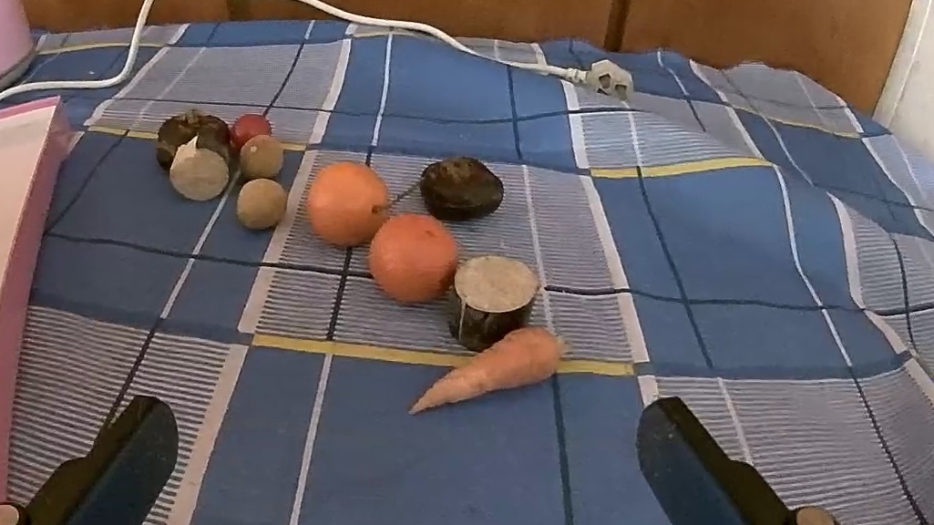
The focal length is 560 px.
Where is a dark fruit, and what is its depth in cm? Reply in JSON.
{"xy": [461, 187], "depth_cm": 28.8}
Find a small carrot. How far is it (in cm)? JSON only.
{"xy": [527, 355], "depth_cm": 20.7}
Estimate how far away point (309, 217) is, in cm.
26.6
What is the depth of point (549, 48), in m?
0.50
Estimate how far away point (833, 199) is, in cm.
28.2
